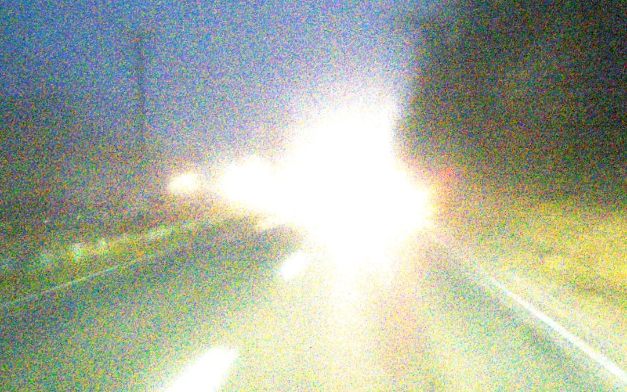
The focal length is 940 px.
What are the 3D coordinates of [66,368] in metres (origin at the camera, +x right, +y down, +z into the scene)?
(-2.07, 1.38, 8.07)

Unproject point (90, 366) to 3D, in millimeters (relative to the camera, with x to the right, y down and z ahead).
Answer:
(-1880, 1380, 8137)

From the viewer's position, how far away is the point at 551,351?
852 cm

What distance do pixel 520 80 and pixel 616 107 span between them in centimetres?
1274

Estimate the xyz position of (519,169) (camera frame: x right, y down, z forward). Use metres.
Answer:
(9.31, -1.12, 41.63)

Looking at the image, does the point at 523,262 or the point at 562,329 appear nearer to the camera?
the point at 562,329

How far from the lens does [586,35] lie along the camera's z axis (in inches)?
1015

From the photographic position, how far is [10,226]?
64.9 feet

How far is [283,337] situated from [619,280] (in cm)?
624

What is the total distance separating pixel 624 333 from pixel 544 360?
1378 mm

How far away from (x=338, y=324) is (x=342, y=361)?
2.26 metres

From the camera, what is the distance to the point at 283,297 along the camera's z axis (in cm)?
1252

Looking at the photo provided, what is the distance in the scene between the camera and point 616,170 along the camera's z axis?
27.2m

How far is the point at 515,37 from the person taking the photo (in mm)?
33915

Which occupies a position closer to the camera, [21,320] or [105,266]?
[21,320]

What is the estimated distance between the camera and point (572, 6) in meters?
25.9

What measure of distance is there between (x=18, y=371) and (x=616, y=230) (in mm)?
12251

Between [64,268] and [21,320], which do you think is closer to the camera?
[21,320]

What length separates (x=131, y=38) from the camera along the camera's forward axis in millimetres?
33656

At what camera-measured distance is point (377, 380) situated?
727 centimetres

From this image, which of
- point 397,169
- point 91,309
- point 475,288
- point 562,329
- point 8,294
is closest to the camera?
point 562,329

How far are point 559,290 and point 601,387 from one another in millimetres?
5450

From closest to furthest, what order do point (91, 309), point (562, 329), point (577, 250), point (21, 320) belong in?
point (562, 329) → point (21, 320) → point (91, 309) → point (577, 250)
